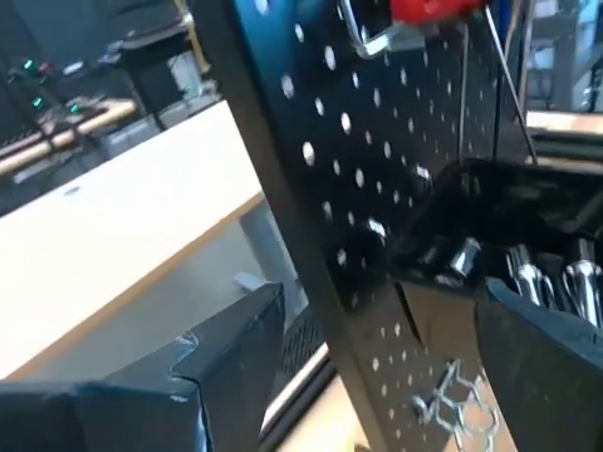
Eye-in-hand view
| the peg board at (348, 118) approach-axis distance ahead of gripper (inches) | 3.5 |
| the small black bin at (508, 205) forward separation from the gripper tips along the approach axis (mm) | 117 |
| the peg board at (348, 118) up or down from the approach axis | up |
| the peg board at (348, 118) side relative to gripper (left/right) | left |
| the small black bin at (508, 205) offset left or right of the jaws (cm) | 7.7 right |
